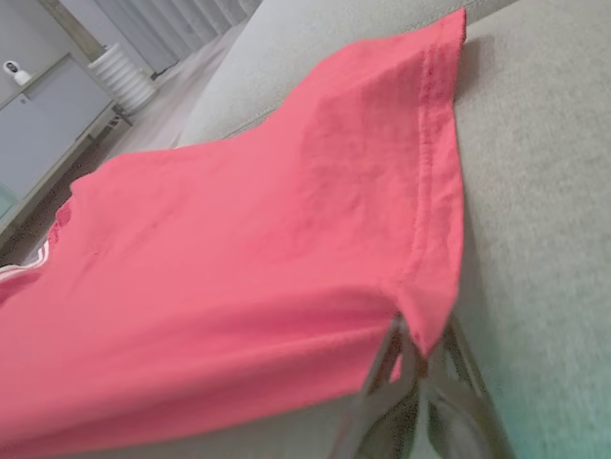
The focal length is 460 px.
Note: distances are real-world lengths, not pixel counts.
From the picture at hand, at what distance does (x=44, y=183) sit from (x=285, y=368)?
2837mm

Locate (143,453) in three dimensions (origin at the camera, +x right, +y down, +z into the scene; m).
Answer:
(-0.063, 0.089, 0.189)

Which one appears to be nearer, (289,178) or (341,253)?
(341,253)

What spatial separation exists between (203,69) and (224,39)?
534 mm

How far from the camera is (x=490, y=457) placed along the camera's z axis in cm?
5.9

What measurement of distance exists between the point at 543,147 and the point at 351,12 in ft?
1.578

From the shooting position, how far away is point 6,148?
102.09 inches

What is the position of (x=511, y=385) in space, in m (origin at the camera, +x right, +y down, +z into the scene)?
(0.054, 0.041, 0.110)

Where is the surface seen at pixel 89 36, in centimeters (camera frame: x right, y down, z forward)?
(-136.0, -123.3, 351.3)

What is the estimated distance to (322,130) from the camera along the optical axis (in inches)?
8.98

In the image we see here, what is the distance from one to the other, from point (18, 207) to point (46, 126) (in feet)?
1.751

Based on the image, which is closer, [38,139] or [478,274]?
[478,274]

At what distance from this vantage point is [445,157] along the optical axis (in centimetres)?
18.9

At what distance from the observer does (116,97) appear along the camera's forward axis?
11.178ft

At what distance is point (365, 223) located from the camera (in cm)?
17.7

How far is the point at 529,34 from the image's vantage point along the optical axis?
0.239 m

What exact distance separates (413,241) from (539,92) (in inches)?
3.81

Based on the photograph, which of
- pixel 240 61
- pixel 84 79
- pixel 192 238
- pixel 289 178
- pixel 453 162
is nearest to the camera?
pixel 453 162

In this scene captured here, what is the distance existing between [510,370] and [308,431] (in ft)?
0.222

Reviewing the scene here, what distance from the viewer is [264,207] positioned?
221 mm

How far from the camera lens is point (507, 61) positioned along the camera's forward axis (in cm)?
22.8

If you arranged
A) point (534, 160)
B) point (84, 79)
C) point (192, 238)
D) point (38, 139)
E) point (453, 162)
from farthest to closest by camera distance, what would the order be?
point (84, 79)
point (38, 139)
point (192, 238)
point (453, 162)
point (534, 160)

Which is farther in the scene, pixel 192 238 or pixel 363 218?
pixel 192 238
